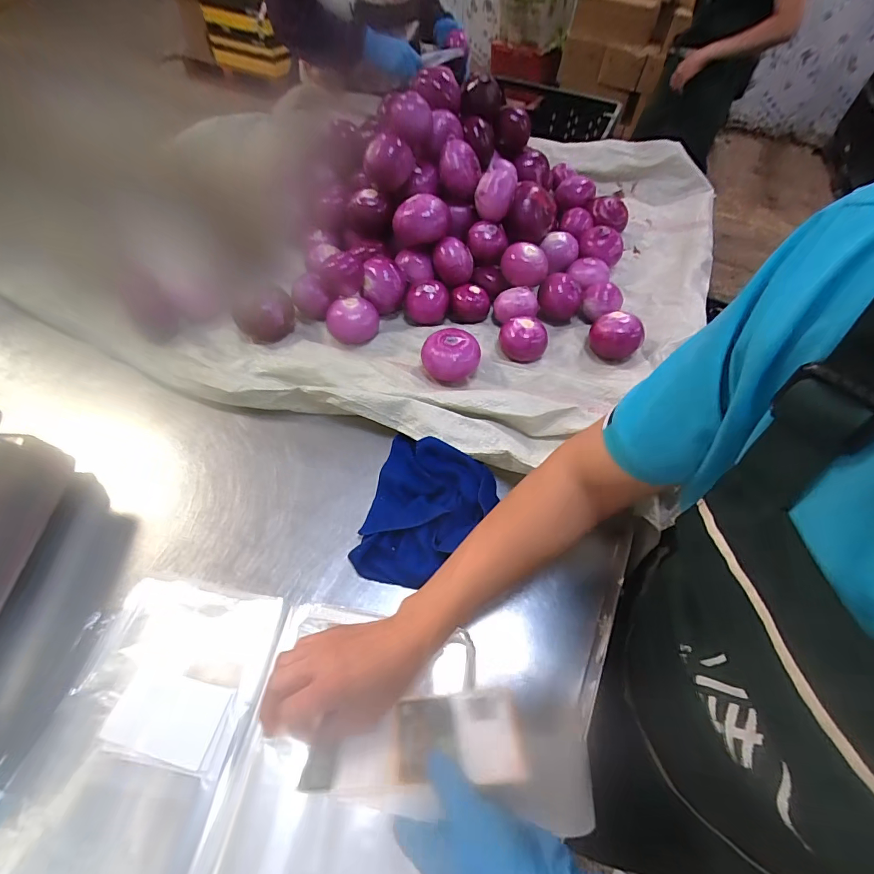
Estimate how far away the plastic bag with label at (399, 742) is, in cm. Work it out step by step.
Edges: (308, 754), (523, 737)
Physical span ≈ 17.3 cm
Span in pixels = √((523 − 308)² + (754 − 737)²) = 216 px
Focal length ≈ 420 px
Distance from the camera = focal length × physical span / span in pixels = 420 × 17.3 / 216 = 33.6 cm
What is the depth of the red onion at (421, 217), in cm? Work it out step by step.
Edges: (392, 221), (449, 221)
Physical span ≈ 9.2 cm
Span in pixels = 449 − 392 = 57 px
Distance from the camera = focal length × physical span / span in pixels = 420 × 9.2 / 57 = 67.8 cm
